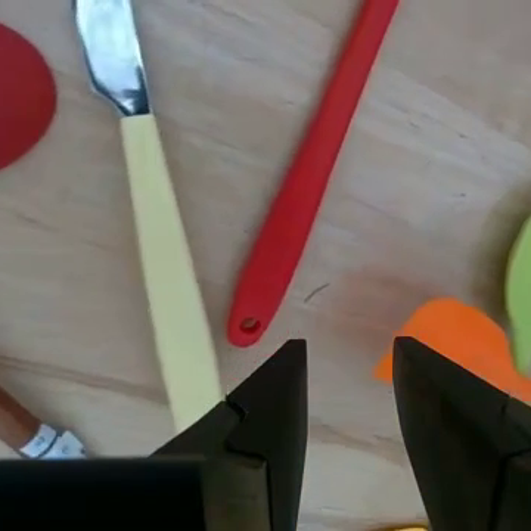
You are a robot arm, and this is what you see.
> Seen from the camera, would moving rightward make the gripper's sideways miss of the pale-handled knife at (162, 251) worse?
yes
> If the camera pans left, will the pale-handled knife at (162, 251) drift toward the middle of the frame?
yes
